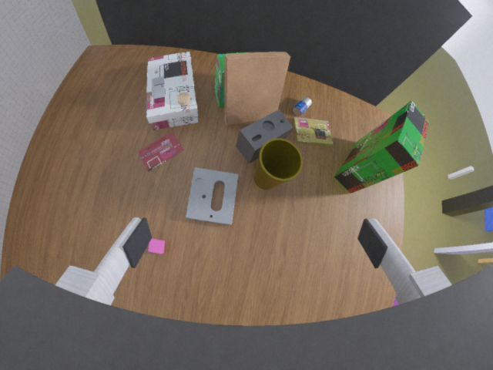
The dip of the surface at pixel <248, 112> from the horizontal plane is 74°.
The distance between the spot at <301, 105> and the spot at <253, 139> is 0.174 metres.
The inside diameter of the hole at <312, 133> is 0.032 metres.
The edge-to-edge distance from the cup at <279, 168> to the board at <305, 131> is 0.086 metres.
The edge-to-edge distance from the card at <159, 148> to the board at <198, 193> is 0.048 metres.
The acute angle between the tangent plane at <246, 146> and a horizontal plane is 90°.
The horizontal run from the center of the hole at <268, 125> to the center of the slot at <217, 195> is 0.151 metres.
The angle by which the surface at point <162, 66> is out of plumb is 90°.
